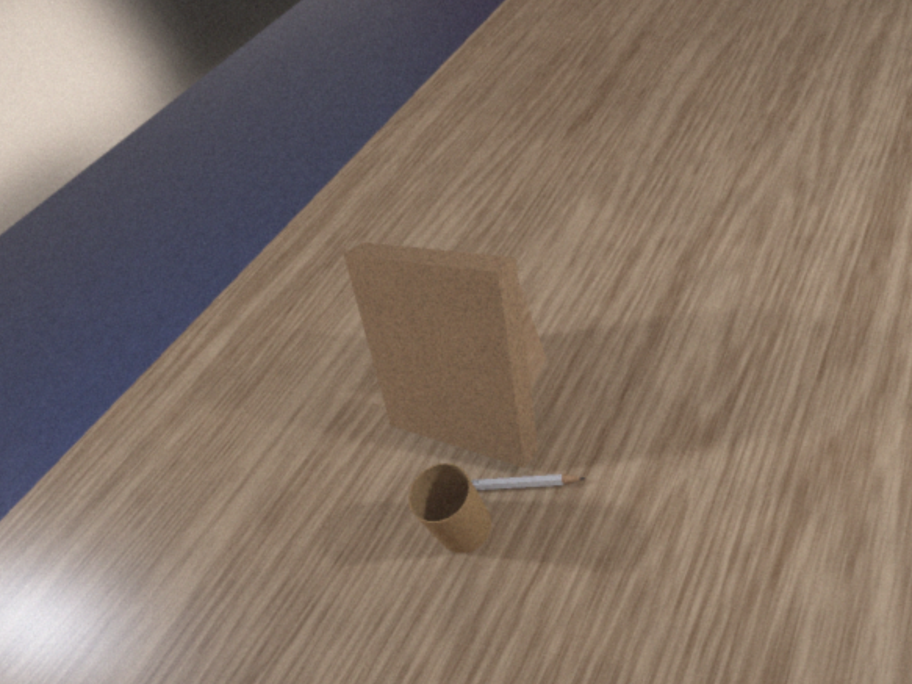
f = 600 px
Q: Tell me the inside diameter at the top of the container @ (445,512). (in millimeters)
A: 41
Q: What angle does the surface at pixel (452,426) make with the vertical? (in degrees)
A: 19
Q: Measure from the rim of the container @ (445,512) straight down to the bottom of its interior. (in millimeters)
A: 45
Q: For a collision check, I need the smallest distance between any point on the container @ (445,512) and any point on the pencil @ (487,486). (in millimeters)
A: 6
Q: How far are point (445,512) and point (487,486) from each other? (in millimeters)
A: 36
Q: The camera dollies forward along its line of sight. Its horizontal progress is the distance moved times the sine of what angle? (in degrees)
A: 47
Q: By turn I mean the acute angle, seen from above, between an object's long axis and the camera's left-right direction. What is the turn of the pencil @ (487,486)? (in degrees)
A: 7
